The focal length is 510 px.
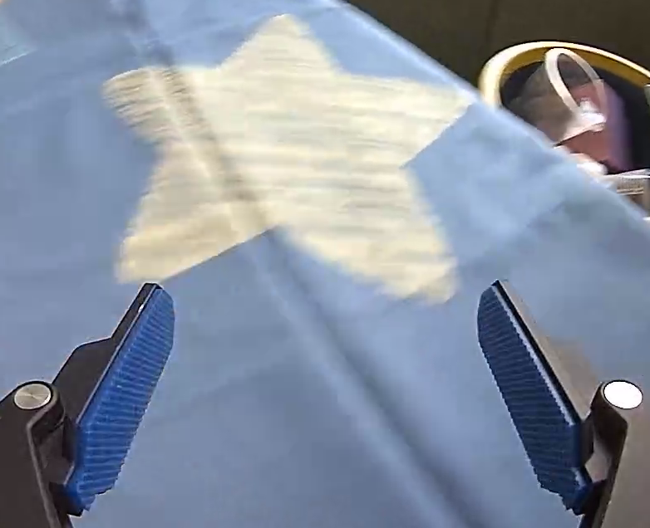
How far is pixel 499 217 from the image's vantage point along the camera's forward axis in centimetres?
23.4

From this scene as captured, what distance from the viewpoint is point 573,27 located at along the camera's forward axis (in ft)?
2.187

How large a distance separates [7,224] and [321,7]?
263mm

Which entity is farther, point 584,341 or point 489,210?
point 489,210

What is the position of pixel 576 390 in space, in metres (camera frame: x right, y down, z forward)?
(0.041, 0.023, 0.076)

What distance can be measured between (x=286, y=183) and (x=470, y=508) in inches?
6.45

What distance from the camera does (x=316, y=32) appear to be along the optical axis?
0.319 metres

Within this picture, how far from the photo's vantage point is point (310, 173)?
0.802 feet

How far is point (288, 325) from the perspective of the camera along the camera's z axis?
7.83 inches

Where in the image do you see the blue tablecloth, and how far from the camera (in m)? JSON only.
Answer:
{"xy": [290, 415], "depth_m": 0.179}

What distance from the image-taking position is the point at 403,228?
229 mm

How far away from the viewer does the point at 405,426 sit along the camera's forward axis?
178 millimetres

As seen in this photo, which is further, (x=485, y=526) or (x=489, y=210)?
(x=489, y=210)

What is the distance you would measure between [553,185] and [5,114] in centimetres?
31.8

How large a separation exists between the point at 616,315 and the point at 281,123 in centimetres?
19.5

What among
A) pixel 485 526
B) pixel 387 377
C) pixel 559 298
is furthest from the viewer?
pixel 559 298

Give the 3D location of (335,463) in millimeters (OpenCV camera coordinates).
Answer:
(4, 70, 169)

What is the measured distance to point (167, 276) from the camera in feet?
0.682
